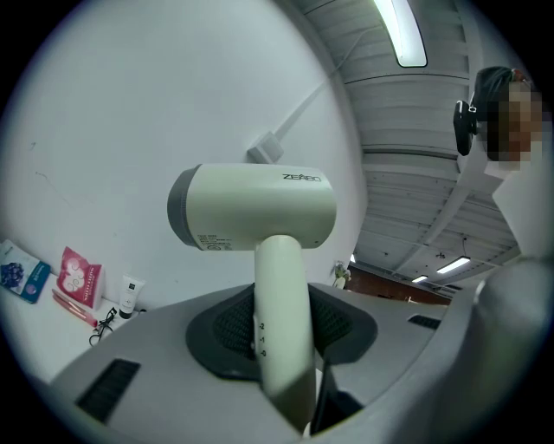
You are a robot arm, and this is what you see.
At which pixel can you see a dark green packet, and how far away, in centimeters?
no dark green packet in this image
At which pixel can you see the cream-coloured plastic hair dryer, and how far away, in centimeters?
column 259, row 208, 8.9 cm
